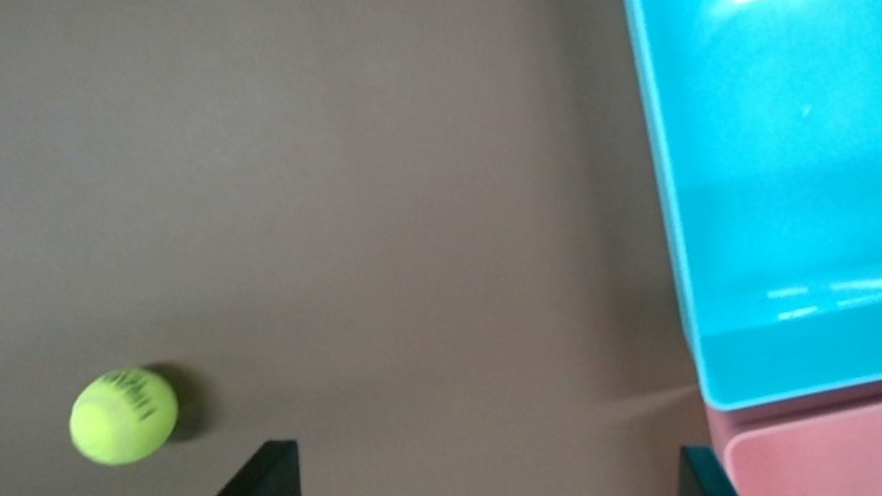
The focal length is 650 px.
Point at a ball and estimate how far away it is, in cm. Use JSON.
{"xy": [122, 418], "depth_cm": 45.8}
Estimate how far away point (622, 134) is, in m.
0.47
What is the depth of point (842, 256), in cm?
47.8
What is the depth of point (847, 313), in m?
0.48
